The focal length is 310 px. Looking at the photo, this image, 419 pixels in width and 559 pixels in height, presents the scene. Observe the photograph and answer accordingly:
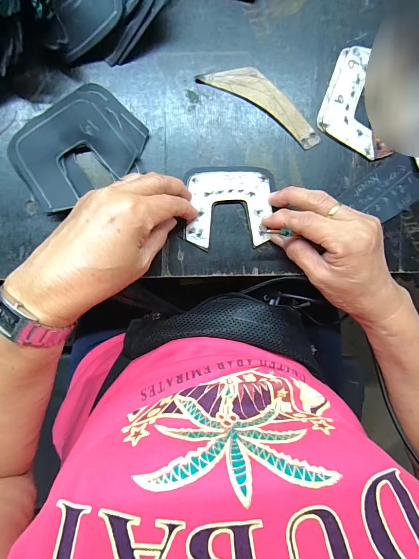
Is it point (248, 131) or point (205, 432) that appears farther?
point (248, 131)

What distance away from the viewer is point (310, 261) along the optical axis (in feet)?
0.904

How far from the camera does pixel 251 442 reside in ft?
0.671

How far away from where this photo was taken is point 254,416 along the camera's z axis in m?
0.236

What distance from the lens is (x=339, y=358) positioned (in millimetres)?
504

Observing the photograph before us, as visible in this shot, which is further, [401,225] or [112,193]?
[401,225]

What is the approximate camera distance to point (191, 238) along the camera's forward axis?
0.974ft

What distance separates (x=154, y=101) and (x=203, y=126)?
0.050 m

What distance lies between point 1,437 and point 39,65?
1.031ft

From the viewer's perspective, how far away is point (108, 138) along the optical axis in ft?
0.906

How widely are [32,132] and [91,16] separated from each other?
107 mm

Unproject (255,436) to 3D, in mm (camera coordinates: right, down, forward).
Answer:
(31, 108, 210)

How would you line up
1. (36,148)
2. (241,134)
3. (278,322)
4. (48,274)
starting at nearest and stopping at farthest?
(48,274) → (36,148) → (241,134) → (278,322)

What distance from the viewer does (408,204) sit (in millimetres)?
315

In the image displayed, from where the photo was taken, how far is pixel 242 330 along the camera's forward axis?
32.3 centimetres

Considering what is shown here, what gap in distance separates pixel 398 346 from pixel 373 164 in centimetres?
18.0

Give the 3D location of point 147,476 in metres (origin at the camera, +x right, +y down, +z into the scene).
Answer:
(-0.036, 0.115, 0.178)

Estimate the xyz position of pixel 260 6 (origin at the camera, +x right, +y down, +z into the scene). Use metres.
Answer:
(0.048, -0.257, 0.288)

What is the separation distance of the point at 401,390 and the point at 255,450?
0.180 m

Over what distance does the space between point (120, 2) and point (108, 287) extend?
234 millimetres

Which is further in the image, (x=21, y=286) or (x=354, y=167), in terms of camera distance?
(x=354, y=167)

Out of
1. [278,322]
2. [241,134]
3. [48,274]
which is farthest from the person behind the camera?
[278,322]

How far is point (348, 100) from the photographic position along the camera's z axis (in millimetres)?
299
